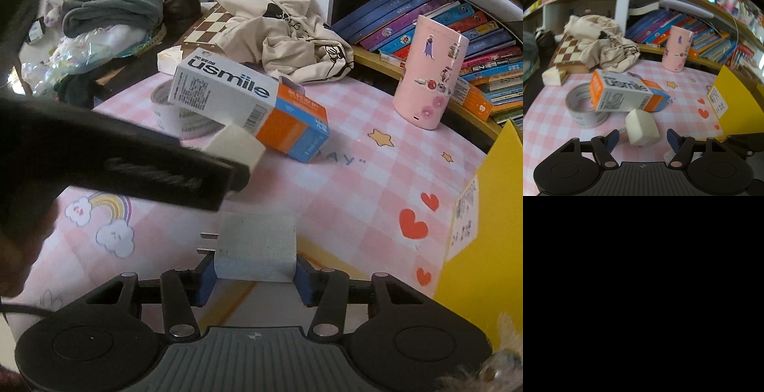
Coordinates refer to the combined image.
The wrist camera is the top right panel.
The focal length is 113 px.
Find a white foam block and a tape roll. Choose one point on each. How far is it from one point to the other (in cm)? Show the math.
White foam block: pixel (641, 128), depth ≈ 15.8 cm
Tape roll: pixel (583, 108), depth ≈ 21.0 cm
Offset across the image ≈ 12.6 cm
Depth offset = 21.0 - 15.8 = 5.2 cm
Distance = √(offset across the image² + depth offset²) = √(12.6² + 5.2²) = 13.6 cm
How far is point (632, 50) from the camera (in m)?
0.345
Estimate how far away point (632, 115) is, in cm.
17.3
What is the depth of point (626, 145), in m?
0.175
